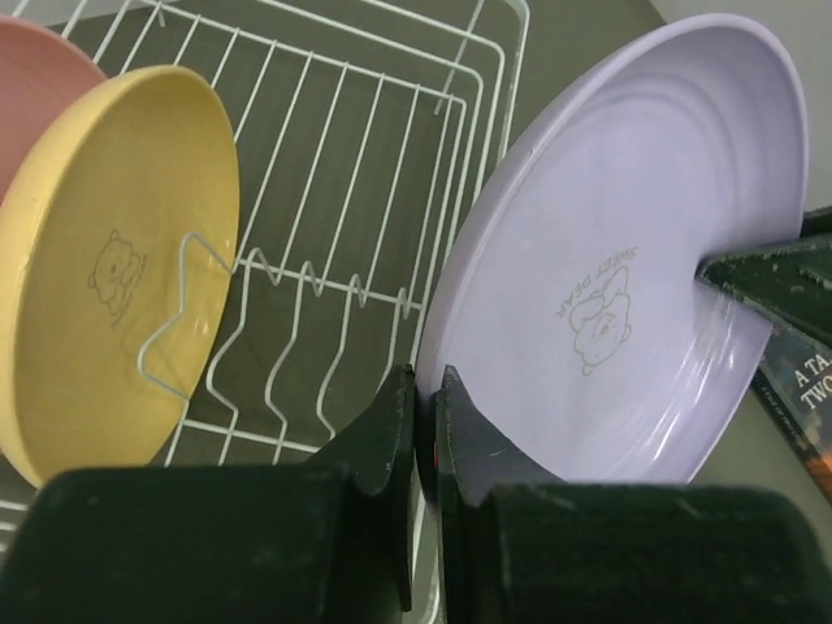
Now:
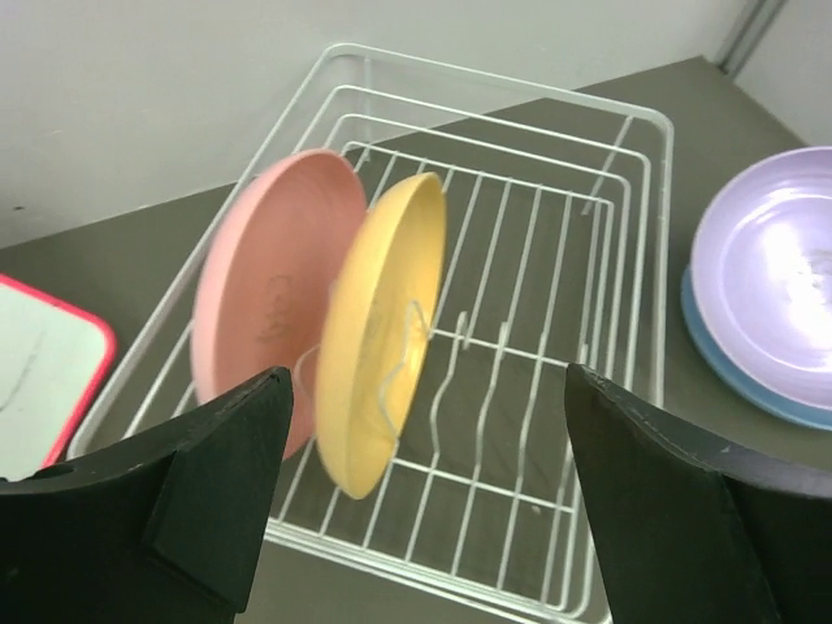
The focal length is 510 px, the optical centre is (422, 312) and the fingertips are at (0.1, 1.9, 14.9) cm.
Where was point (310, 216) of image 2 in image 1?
[14, 107]
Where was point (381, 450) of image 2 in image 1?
[164, 413]
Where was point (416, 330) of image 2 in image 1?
[202, 268]
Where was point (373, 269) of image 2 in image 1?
[32, 215]
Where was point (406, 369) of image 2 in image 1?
[185, 320]
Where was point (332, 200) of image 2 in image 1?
[55, 84]
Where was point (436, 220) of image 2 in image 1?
[217, 121]
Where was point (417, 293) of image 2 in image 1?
[199, 221]
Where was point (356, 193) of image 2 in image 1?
[94, 75]
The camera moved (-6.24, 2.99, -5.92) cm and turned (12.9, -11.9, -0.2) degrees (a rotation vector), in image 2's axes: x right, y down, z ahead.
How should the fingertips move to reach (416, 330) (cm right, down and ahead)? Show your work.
Same point in image 1: (202, 268)
Lens distortion: small
With the camera's turn undone = (202, 268) rotated by (-12.9, 11.9, 0.2) degrees = (318, 382)
Shift in x = 318 - 416 = -98 px
Pixels from centre = 318 - 422 = -104 px
Depth = (focal length × move right - pixels from centre × move ahead) / shift = (510 × (-6.24) - (-104) × (-5.92)) / (-98) = (-3182.4 - 615.68) / (-98) = -3798.08 / (-98) = 38.8 cm
Right of the camera = (x - centre x) × depth / focal length = (416 - 422) × 38.8 / 510 = -0.5 cm
Down from the camera = (y - centre y) × depth / focal length = (330 - 312) × 38.8 / 510 = 1.4 cm
From the fingertips = (right, down, depth) - fingertips = (-0.5, 1.4, 38.8) - (0.1, 1.9, 14.9) = (-0.6, -0.5, 23.9) cm
Between the fingers? no
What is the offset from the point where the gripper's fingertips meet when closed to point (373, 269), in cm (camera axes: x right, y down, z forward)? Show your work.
Same point in image 1: (32, 215)
Lens distortion: small
With the camera's turn undone = (32, 215) rotated by (-12.9, 11.9, 0.2) degrees = (183, 335)
Shift in x = 183 - 373 = -190 px
Pixels from centre = 183 - 422 = -239 px
Depth = (focal length × move right - pixels from centre × move ahead) / shift = (510 × (-6.24) - (-239) × (-5.92)) / (-190) = (-3182.4 - 1414.88) / (-190) = -4597.28 / (-190) = 24.2 cm
Right of the camera = (x - centre x) × depth / focal length = (373 - 422) × 24.2 / 510 = -2.3 cm
Down from the camera = (y - centre y) × depth / focal length = (269 - 312) × 24.2 / 510 = -2.0 cm
From the fingertips = (right, down, depth) - fingertips = (-2.3, -2.0, 24.2) - (0.1, 1.9, 14.9) = (-2.4, -3.9, 9.3) cm
Between the fingers? no
